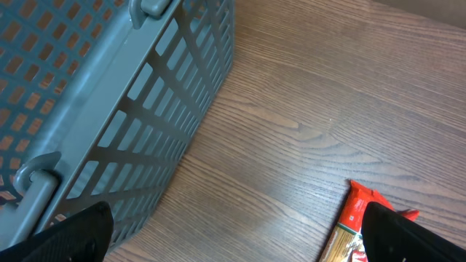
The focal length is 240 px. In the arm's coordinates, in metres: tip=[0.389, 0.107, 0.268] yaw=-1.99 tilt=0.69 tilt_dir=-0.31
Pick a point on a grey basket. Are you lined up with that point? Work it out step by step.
Grey basket: at (113, 72)
Spot straight below the gripper: (249, 194)
Gap right in the image ≈ -0.060 m
Gap up in the image ≈ 0.066 m
Image right, in the arm's axes = (cos(yaw), sin(yaw)) = (cos(-1.99), sin(-1.99)) = (-0.407, -0.913)
Image up, in the arm's axes = (-sin(yaw), cos(yaw)) = (0.913, -0.407)
Move = gap right · image right + gap up · image up = -0.060 · (-0.407, -0.913) + 0.066 · (0.913, -0.407) = (0.085, 0.028) m
Target = tip + move = (0.389, 0.107) + (0.085, 0.028) = (0.474, 0.135) m
Length of the move = √(0.085² + 0.028²) = 0.089 m
Lined up (within 0.02 m)? 0.089 ≥ 0.02, so no
